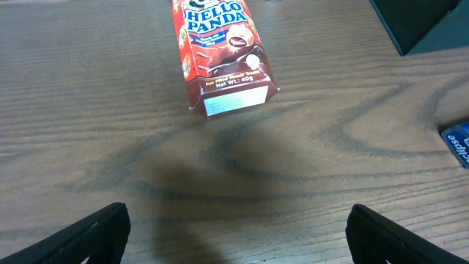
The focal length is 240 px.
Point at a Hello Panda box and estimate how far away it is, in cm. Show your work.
Position in the image: (229, 76)
Edges: (181, 60), (261, 43)
Span in pixels = √((261 − 181)² + (60 − 43)²) = 82 px
Actual span ≈ 7.2 cm
Depth = focal length × actual span ÷ span in pixels = 240 × 7.2 ÷ 82 = 21.1 cm
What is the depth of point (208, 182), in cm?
20.2
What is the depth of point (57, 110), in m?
0.221
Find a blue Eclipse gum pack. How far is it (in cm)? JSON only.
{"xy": [455, 136], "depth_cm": 21.5}
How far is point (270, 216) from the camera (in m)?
0.194
